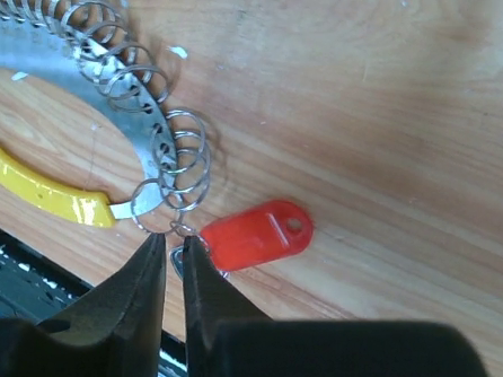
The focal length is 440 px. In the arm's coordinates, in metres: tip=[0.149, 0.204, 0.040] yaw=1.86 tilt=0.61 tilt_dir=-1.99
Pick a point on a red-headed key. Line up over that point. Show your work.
Red-headed key: pixel (275, 230)
Going straight down, the gripper lands at: (212, 207)
Gap right in the image ≈ 0.027 m
Gap up in the image ≈ -0.001 m
Image right, in the arm's axes = (cos(yaw), sin(yaw)) = (cos(1.86), sin(1.86)) = (-0.285, 0.958)
Image up, in the arm's axes = (-sin(yaw), cos(yaw)) = (-0.958, -0.285)
Move = gap right * image right + gap up * image up = 0.027 * (-0.285, 0.958) + (-0.001) * (-0.958, -0.285) = (-0.007, 0.026) m
New position = tip + move = (0.149, 0.204) + (-0.007, 0.026) = (0.142, 0.230) m
Length of the move = sqrt((-0.007)^2 + 0.026^2) = 0.027 m
Lined up already (within 0.02 m)? 0.027 >= 0.02, so no
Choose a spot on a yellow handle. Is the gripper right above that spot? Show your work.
Yellow handle: pixel (72, 203)
Going straight down, the gripper lands at: (212, 207)
Gap right in the image ≈ -0.069 m
Gap up in the image ≈ -0.015 m
Image right, in the arm's axes = (cos(yaw), sin(yaw)) = (cos(1.86), sin(1.86)) = (-0.285, 0.958)
Image up, in the arm's axes = (-sin(yaw), cos(yaw)) = (-0.958, -0.285)
Move = gap right * image right + gap up * image up = -0.069 * (-0.285, 0.958) + (-0.015) * (-0.958, -0.285) = (0.034, -0.062) m
New position = tip + move = (0.149, 0.204) + (0.034, -0.062) = (0.183, 0.142) m
Length of the move = sqrt(0.034^2 + (-0.062)^2) = 0.071 m
Lined up (within 0.02 m)? 0.071 >= 0.02, so no
